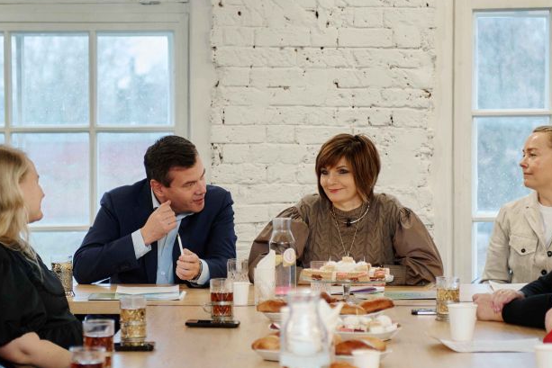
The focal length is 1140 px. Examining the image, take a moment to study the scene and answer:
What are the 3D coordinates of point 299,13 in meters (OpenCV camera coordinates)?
(0.12, -0.83, 5.65)

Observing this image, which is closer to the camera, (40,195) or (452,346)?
(452,346)

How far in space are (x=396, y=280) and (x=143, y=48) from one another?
1982 mm

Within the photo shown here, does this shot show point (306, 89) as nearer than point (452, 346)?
No

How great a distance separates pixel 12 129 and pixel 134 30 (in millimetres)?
798

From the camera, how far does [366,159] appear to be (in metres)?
4.86

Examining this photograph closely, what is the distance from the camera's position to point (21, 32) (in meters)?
5.88

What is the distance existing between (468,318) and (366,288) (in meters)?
1.17

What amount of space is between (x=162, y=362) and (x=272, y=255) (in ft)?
4.14

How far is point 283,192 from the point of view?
5.63 m

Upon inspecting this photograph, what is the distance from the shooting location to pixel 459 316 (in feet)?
9.69

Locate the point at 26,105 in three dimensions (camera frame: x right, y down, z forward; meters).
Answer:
(-1.26, -0.40, 5.85)

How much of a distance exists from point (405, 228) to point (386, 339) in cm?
188

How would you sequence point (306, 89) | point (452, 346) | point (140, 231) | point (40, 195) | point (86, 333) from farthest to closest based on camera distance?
point (306, 89) → point (140, 231) → point (40, 195) → point (452, 346) → point (86, 333)

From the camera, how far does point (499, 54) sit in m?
5.82

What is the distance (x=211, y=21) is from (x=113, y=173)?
36.1 inches

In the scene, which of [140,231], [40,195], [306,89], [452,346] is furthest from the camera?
[306,89]

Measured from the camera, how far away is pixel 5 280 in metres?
3.25

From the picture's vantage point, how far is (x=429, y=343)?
3.00 metres

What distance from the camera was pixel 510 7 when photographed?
5.73m

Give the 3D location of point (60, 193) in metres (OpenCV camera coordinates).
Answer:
(-1.10, 0.05, 5.87)

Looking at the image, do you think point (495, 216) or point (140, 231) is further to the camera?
point (495, 216)

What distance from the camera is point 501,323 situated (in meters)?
3.52
